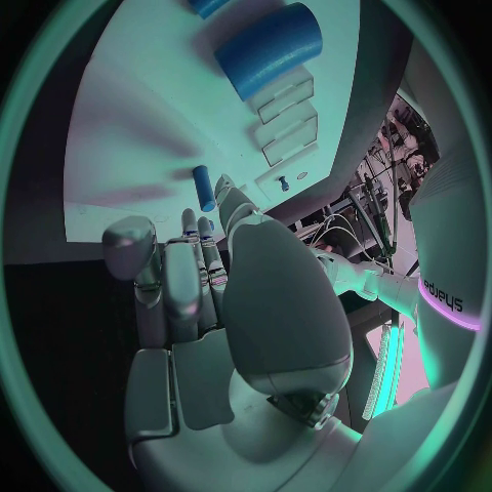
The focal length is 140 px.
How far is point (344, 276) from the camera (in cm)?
34.9
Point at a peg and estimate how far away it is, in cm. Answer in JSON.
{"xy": [203, 188], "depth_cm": 12.7}
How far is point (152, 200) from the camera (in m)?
0.151
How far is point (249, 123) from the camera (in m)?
0.119
